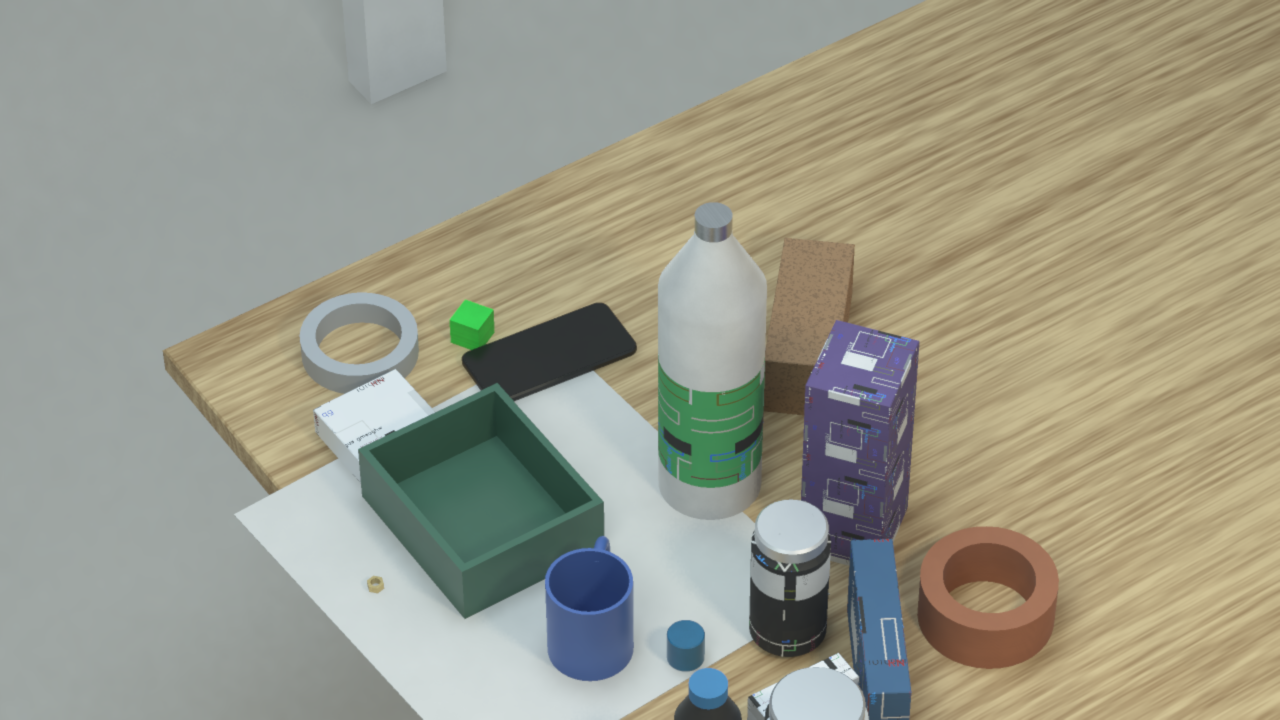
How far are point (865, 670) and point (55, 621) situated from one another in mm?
1285

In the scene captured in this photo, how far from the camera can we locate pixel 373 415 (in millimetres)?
3102

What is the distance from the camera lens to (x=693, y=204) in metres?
3.332

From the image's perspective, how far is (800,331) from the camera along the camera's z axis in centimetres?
312.4

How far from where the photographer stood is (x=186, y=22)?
452.7cm

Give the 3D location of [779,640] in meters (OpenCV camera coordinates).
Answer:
(0.113, 0.227, 2.928)

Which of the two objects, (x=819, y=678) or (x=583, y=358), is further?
(x=583, y=358)

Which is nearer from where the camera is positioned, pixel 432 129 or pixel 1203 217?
pixel 1203 217

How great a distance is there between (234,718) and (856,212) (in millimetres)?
902

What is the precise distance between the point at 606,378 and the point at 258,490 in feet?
2.925

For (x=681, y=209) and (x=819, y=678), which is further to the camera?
(x=681, y=209)

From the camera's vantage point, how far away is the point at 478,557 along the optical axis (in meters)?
2.948

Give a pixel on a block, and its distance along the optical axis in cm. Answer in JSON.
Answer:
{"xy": [471, 325], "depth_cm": 318.1}

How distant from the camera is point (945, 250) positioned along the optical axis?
129.43 inches

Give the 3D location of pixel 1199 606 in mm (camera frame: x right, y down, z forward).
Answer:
(462, 204, 2987)

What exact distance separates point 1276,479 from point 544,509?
24.61 inches

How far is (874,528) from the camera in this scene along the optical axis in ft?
9.762

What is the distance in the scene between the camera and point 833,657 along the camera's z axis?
284.8 centimetres
